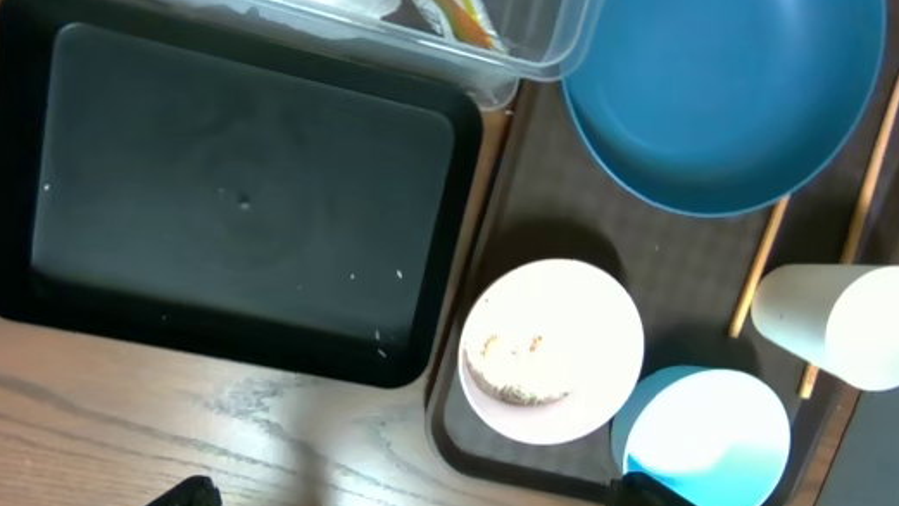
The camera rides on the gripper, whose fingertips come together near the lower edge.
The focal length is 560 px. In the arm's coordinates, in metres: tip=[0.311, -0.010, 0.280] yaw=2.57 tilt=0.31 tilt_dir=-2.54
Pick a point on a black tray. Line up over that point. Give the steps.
Black tray: pixel (228, 173)
Where the gripper would land: (357, 281)
Offset right in the picture ≈ -0.082 m
Offset up in the picture ≈ 0.070 m
Picture right, in the arm's axes = (cos(yaw), sin(yaw)) = (cos(2.57), sin(2.57)) = (-0.841, 0.541)
Picture up, in the arm's axes = (-sin(yaw), cos(yaw)) = (-0.541, -0.841)
Move = offset right × picture right + offset up × picture up = -0.082 × (-0.841, 0.541) + 0.070 × (-0.541, -0.841) = (0.031, -0.103) m
New position = tip + move = (0.311, -0.010) + (0.031, -0.103) = (0.342, -0.113) m
Length of the move = √(0.031² + (-0.103)²) = 0.108 m
Already lined up (within 0.02 m)? 0.108 ≥ 0.02, so no
